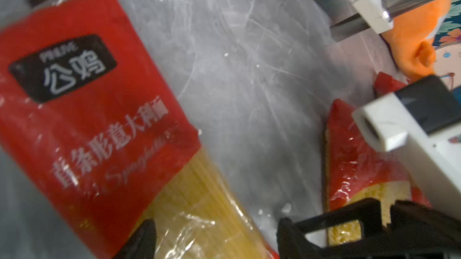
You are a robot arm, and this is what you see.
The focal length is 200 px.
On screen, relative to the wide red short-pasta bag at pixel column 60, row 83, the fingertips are lower.
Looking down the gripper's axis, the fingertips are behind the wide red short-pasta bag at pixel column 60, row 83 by 3 cm.
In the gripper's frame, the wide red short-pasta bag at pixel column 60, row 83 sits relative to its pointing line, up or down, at 6 cm up.
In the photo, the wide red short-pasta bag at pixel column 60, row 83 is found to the left of the gripper.
